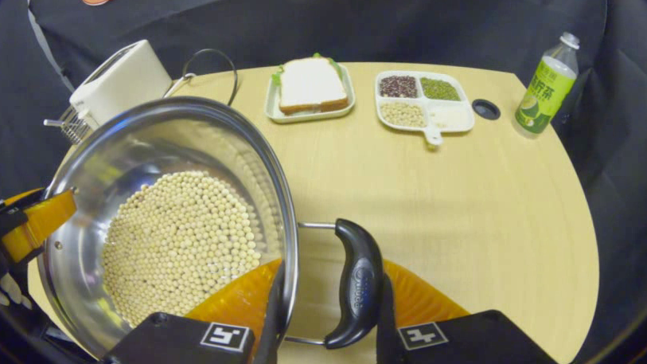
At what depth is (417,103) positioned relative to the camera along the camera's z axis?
0.37 m

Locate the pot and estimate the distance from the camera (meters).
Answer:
(153,141), 0.207 meters

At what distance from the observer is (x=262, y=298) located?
0.10 m

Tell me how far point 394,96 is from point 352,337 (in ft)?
1.28

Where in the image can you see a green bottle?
[547, 85]

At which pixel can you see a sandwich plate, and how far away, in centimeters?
(311,89), 37.9 centimeters

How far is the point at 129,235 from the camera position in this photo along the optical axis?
201mm

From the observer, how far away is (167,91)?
0.50 meters

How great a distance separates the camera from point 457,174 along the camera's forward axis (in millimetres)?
314

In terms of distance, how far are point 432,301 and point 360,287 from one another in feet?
0.11

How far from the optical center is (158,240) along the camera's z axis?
0.656 feet

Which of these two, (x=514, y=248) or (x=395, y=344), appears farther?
(x=514, y=248)

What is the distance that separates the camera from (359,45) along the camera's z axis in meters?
0.53

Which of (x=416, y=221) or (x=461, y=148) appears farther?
(x=461, y=148)

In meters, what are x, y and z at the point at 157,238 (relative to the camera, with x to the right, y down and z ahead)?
(-0.155, 0.064, 0.201)

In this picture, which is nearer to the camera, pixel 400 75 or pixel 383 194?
pixel 383 194

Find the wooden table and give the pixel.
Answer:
[462,228]

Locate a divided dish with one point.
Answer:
(423,101)

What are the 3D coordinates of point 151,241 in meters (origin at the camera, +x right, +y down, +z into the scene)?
(-0.163, 0.068, 0.200)

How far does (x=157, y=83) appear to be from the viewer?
45.7cm

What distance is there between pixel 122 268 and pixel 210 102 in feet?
0.68

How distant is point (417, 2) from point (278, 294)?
62.6 cm
